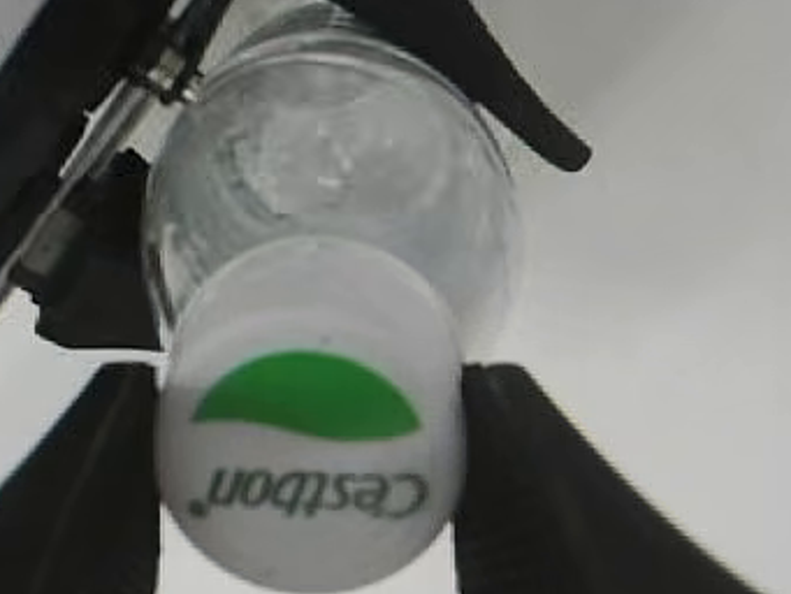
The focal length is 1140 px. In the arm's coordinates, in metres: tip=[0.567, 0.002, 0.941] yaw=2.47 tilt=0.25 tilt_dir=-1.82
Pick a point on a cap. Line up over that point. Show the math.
Cap: pixel (300, 442)
Where the gripper would land: (312, 447)
Error right in the picture ≈ 0.000 m
Error up in the picture ≈ 0.005 m
Picture right, in the arm's axes = (cos(yaw), sin(yaw)) = (cos(2.47), sin(2.47)) = (-0.783, 0.622)
Picture up, in the arm's axes = (-sin(yaw), cos(yaw)) = (-0.622, -0.783)
Move = error right × picture right + error up × picture up = 0.000 × (-0.783, 0.622) + 0.005 × (-0.622, -0.783) = (-0.003, -0.004) m
Target = tip + move = (0.567, 0.002) + (-0.003, -0.004) = (0.564, -0.002) m
Distance to move = √((-0.003)² + (-0.004)²) = 0.005 m
Lined up before moving (within 0.02 m)? 0.005 < 0.02, so yes
